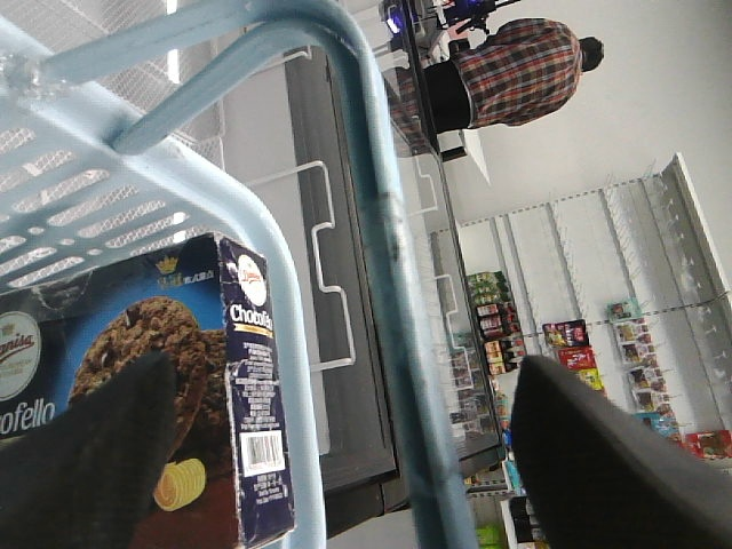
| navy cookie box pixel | (246, 376) |
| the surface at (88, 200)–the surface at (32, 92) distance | 69 millimetres. |
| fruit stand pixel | Fruit stand not found. |
